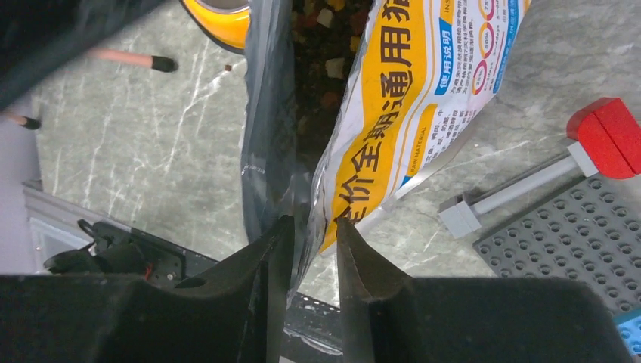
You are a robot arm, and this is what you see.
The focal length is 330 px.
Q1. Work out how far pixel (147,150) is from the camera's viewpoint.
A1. I'd say 499 millimeters.

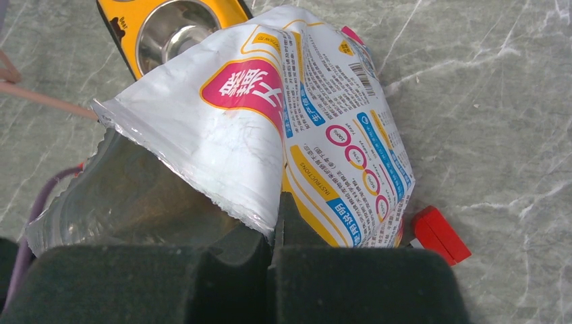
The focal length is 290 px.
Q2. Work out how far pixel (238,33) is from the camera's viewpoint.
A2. I'd say 184 millimeters.

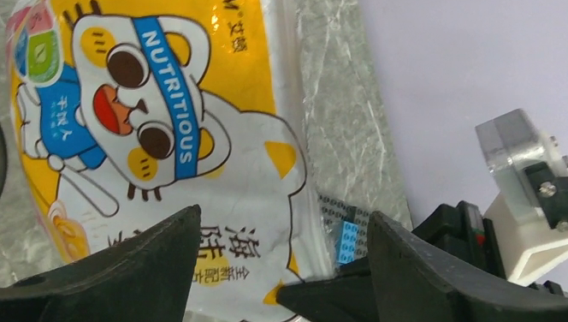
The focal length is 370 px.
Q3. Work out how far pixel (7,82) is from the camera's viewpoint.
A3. I'd say 353 millimeters.

